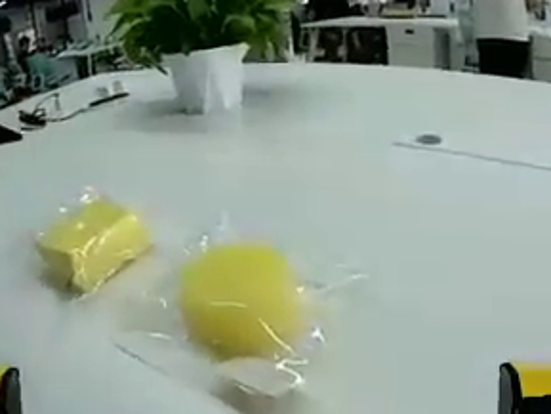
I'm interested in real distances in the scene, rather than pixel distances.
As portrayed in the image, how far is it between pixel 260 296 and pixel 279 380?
0.170 feet

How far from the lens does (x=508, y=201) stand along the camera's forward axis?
0.37m

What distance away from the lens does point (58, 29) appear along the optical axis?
17.537ft

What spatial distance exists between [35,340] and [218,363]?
0.498ft

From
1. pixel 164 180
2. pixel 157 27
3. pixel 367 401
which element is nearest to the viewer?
pixel 367 401

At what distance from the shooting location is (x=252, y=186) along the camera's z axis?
461mm

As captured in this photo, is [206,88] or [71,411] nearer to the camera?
[71,411]

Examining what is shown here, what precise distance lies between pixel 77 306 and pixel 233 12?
58.7 centimetres

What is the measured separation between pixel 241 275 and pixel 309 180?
0.23m

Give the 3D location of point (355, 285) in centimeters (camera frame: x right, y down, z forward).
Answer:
(6.0, 5.9, 29.5)

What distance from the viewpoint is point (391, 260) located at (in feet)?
1.04

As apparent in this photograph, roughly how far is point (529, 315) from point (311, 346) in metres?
0.16

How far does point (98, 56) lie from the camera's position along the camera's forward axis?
16.619 ft

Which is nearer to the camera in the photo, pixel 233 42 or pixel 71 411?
pixel 71 411

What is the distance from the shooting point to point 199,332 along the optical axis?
0.25 m

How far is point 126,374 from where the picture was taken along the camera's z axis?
23.4 centimetres

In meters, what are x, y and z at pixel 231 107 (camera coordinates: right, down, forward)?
(-0.088, -0.200, 0.789)

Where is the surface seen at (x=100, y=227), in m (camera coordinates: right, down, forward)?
(-0.152, 0.019, 0.326)

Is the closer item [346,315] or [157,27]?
[346,315]

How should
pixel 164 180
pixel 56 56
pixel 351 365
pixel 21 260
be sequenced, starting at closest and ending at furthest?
pixel 351 365, pixel 21 260, pixel 164 180, pixel 56 56

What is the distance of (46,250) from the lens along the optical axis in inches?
12.23

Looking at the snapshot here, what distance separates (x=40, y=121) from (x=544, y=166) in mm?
1094

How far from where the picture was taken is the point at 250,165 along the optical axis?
0.52 m
